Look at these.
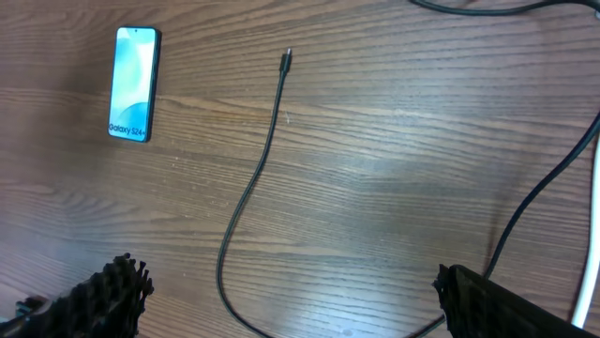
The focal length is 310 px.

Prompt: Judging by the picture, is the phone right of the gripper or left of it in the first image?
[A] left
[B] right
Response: A

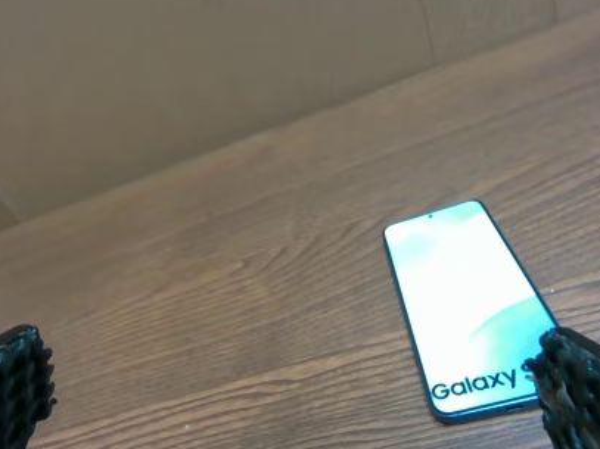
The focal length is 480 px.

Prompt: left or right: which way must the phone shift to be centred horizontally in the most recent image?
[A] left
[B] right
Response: A

